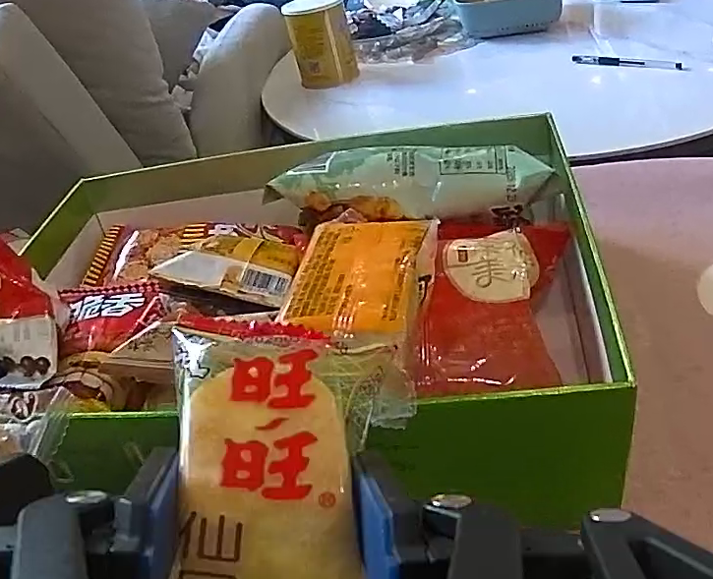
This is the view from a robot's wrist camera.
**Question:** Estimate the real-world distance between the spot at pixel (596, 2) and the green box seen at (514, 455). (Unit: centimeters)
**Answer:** It's about 108.8 centimeters.

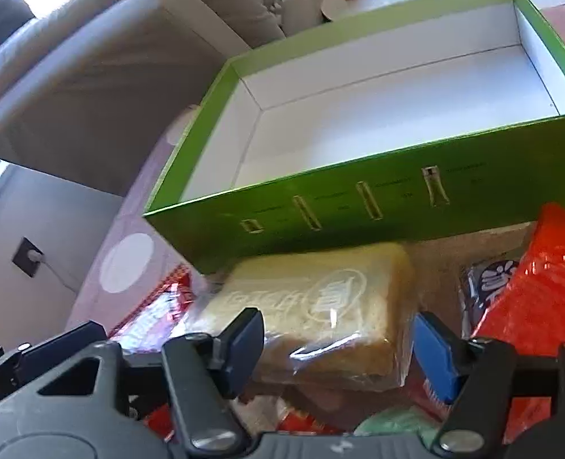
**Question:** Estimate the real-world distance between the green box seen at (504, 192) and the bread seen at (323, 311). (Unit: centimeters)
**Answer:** It's about 11.1 centimeters.

